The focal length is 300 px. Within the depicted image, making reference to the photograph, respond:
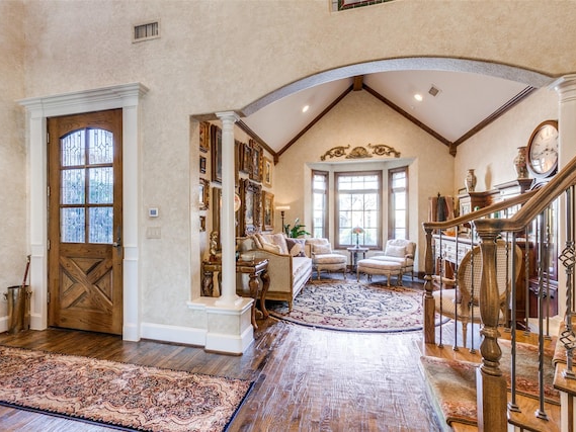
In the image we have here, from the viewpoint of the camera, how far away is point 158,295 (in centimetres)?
304

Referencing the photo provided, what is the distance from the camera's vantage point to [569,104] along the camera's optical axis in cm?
235

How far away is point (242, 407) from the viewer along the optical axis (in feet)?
6.60

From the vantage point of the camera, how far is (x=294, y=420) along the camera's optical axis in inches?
74.8

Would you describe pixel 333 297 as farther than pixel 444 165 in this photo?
No

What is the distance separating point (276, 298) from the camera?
4212mm

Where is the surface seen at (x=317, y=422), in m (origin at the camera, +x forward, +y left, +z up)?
(1.89, -0.18, -1.29)

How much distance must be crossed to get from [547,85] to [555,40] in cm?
31

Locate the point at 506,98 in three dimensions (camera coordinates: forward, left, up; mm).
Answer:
(4413, -3094, 1667)

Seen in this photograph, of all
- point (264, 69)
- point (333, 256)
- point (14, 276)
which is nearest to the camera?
point (264, 69)

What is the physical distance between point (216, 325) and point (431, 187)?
5804 mm

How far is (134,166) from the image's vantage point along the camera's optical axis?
301 cm

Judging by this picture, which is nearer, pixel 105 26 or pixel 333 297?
pixel 105 26

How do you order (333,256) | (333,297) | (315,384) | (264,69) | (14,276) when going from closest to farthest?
(315,384), (264,69), (14,276), (333,297), (333,256)

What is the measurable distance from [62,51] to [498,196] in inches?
245

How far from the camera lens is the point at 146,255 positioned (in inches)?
120

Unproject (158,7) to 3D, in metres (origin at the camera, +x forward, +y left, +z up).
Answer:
(3.05, 1.35, 2.16)

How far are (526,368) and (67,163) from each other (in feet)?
14.8

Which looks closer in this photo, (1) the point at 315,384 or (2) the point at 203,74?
(1) the point at 315,384

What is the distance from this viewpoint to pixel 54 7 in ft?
10.9

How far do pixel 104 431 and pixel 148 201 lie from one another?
196 centimetres

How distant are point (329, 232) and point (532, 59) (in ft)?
19.1

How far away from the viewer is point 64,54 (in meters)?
3.28
